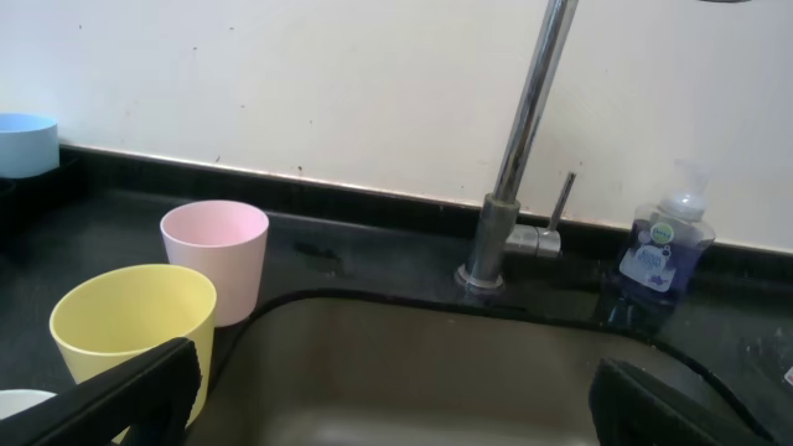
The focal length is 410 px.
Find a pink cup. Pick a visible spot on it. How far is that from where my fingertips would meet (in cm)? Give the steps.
Where the fingertips would meet: pixel (396, 370), depth ≈ 9.7 cm
Pink cup: pixel (218, 253), depth ≈ 28.1 cm
Ahead = object depth - fingertip depth = 28.1 - 9.7 = 18.4 cm
Right of the fingertips ≈ -12.3 cm
Down from the fingertips ≈ -1.6 cm
Distance = √(ahead² + right² + down²) = √(18.4² + (-12.3)² + (-1.6)²) = 22.2 cm
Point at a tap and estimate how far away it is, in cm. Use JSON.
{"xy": [514, 161], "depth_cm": 38.1}
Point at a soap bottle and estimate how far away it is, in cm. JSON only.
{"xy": [664, 248], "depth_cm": 43.4}
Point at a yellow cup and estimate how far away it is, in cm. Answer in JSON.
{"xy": [134, 328], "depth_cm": 24.7}
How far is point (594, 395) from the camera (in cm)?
9.7
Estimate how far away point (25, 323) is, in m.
0.30
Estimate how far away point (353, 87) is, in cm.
44.7
